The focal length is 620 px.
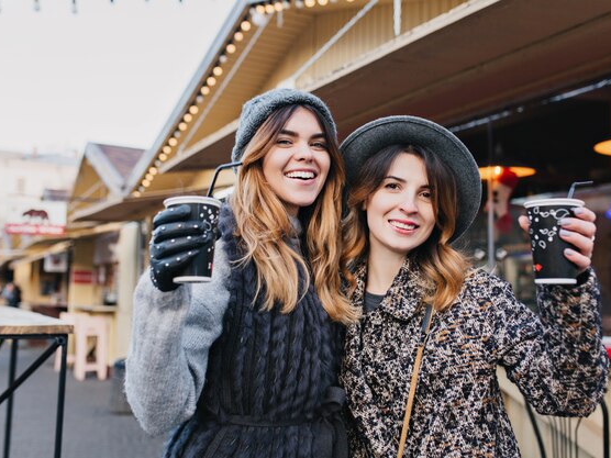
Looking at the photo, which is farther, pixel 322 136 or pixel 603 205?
pixel 603 205

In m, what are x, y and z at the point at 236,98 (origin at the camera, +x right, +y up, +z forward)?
(-0.99, 1.88, 8.89)

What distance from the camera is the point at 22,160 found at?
179 feet

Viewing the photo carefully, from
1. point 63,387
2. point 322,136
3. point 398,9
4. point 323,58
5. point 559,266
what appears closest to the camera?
point 559,266

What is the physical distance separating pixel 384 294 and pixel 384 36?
506cm

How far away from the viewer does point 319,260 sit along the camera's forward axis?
2030 mm

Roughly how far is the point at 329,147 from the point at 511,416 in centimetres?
302

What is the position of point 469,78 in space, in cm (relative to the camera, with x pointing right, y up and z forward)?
(120, 110, 455)

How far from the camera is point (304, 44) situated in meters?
7.95

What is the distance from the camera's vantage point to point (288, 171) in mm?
1982

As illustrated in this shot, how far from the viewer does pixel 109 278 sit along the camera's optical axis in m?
14.6

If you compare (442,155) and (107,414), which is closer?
(442,155)

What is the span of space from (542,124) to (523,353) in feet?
13.2

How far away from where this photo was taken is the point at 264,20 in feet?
23.8

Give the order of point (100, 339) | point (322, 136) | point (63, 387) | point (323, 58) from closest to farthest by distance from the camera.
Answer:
1. point (322, 136)
2. point (63, 387)
3. point (323, 58)
4. point (100, 339)

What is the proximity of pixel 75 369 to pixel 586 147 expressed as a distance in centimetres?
988

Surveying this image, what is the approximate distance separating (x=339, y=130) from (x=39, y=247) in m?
15.9

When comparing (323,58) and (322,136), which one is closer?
(322,136)

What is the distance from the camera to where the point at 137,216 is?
38.1ft

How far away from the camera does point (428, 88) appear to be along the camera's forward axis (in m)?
4.74

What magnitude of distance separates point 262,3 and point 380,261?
4306 millimetres

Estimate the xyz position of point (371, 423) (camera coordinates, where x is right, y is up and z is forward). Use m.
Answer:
(0.20, -0.58, 1.84)

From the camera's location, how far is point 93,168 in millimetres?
13692
